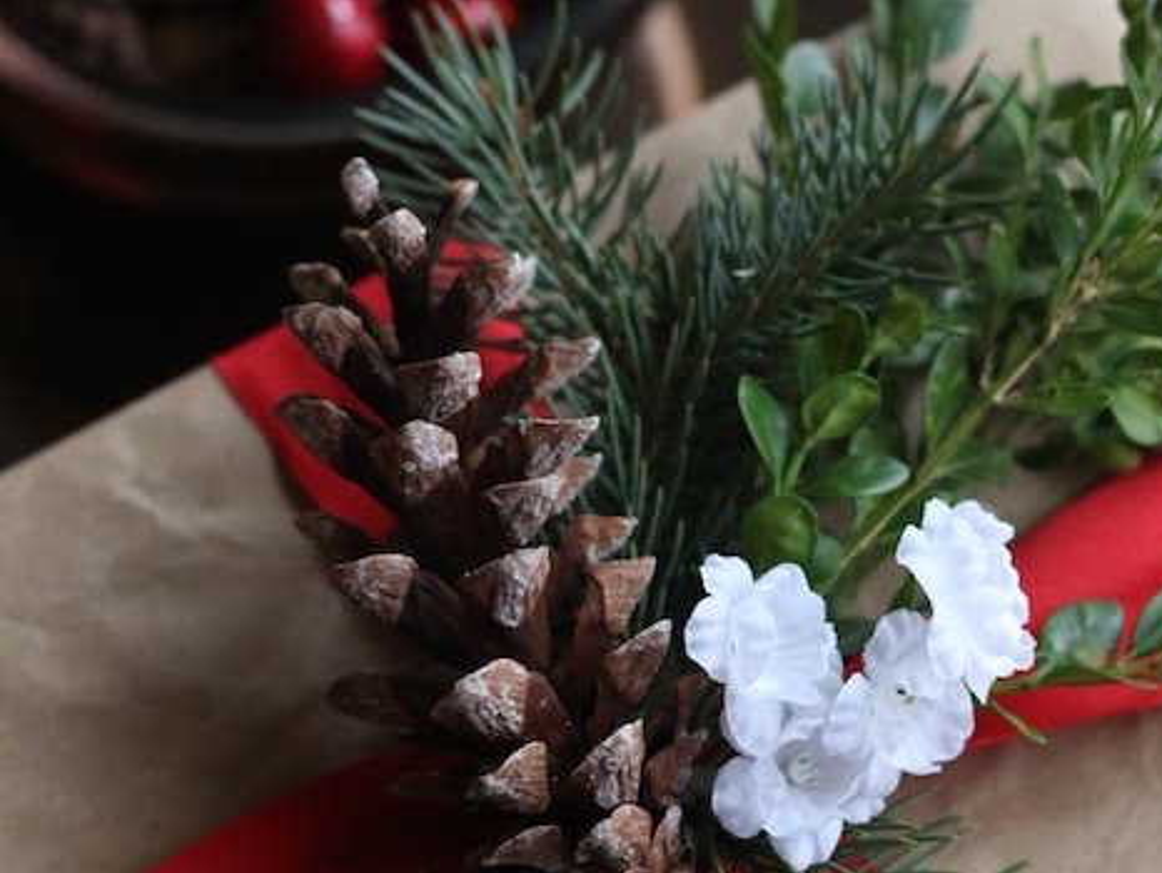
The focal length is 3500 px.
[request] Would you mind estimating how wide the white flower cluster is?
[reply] Around 0.061 m across.
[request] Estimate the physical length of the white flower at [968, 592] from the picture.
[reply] I'd guess 0.031 m.
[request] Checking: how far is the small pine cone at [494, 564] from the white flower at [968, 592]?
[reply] I get 0.074 m.
